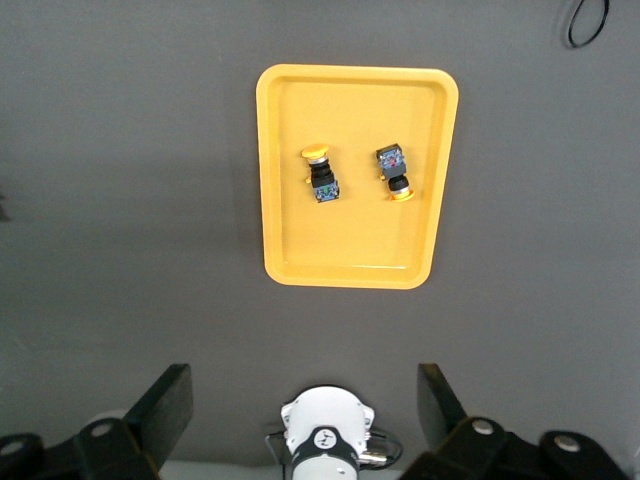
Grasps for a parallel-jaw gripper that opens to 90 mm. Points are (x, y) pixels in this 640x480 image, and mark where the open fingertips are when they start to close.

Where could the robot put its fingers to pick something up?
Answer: [[300, 177], [339, 167]]

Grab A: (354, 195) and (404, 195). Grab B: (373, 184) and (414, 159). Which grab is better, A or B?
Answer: B

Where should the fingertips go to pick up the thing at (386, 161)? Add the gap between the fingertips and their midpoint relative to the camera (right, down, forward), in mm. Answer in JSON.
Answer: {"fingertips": [[374, 179], [412, 165]], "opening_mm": 58, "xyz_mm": [103, -102, 569]}

